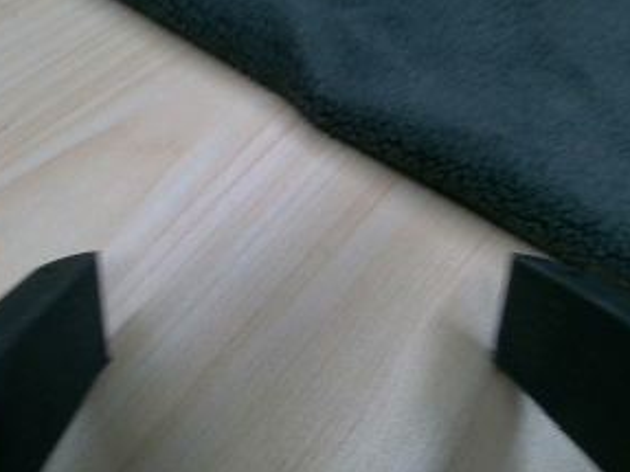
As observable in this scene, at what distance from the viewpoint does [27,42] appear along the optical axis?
0.14m

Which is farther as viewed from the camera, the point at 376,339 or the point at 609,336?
the point at 376,339

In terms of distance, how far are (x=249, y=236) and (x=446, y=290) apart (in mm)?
47

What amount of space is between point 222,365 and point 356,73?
84mm

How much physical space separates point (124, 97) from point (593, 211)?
0.12m

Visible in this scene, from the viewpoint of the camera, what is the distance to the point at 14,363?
5.6cm

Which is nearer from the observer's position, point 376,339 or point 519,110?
point 376,339

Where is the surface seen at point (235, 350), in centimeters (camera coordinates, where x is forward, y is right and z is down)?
(10.0, -1.7, 2.4)

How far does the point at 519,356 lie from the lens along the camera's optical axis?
0.287ft

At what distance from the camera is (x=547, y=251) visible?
118 mm

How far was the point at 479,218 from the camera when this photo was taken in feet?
0.40

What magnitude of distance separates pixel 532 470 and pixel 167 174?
0.10 m

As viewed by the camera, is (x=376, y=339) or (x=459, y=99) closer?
(x=376, y=339)

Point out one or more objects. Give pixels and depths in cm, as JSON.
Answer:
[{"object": "towel", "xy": [543, 104], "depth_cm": 13.1}]

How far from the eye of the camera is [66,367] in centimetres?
7.0

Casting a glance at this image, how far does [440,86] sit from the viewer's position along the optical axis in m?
0.13

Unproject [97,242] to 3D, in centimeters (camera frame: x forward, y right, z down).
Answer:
(10.9, -5.2, 0.2)

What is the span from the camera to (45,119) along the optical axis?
12.5cm
